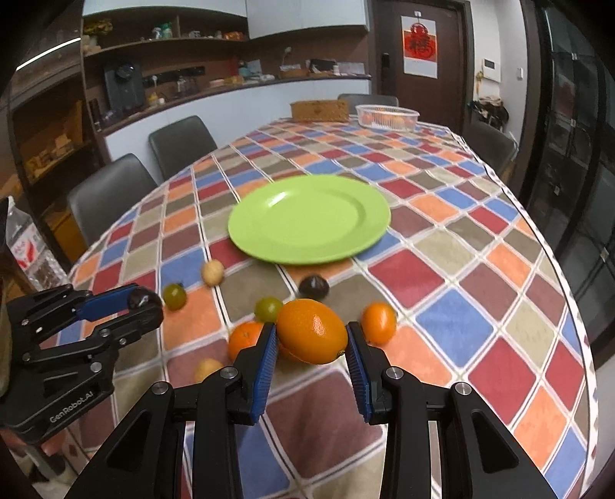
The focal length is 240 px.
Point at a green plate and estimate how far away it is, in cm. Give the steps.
Location: (308, 219)
Edge pixels: (228, 223), (390, 216)
Apparent span = √((390 − 228)² + (223 − 216)²) = 162 px
Physical span ≈ 21.5 cm
Depth = focal length × physical span ÷ apparent span = 240 × 21.5 ÷ 162 = 31.9 cm
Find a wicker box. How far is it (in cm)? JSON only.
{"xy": [304, 109], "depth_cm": 88.9}
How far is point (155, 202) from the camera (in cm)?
45.6
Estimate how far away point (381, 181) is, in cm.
41.1
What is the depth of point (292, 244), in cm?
28.4
